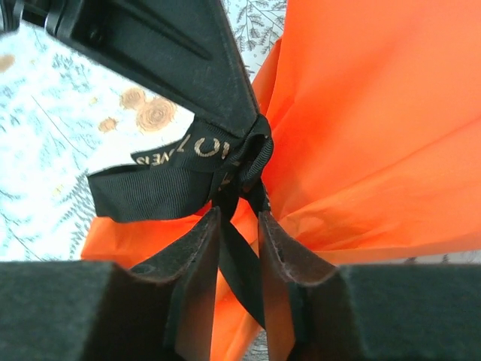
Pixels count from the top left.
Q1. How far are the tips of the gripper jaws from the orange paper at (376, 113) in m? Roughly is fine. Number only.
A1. 0.12

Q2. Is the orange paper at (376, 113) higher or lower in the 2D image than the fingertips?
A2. higher

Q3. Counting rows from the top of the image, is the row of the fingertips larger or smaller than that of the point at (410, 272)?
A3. smaller

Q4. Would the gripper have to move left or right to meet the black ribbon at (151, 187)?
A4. left

